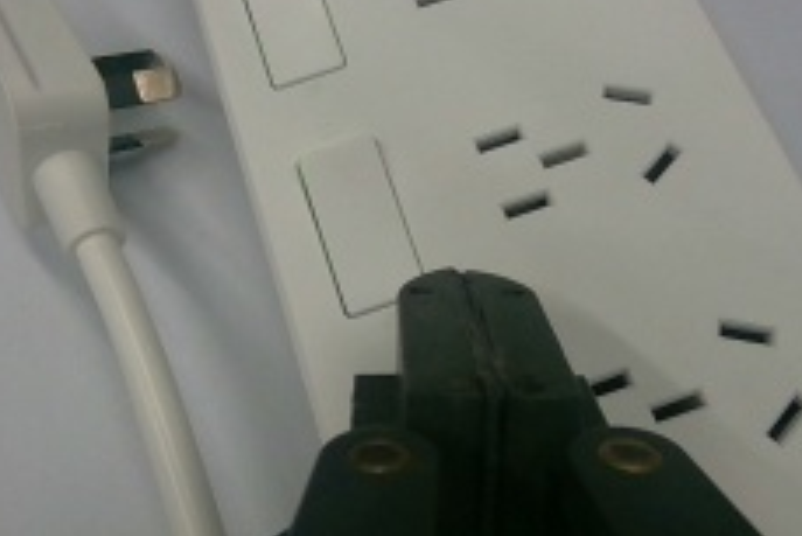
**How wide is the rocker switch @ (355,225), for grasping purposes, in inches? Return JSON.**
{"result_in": 0.6}

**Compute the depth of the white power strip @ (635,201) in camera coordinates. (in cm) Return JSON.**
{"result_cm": 12.2}

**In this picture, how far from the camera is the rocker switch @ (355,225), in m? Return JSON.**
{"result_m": 0.125}

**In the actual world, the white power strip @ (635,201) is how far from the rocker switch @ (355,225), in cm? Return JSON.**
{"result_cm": 4.5}

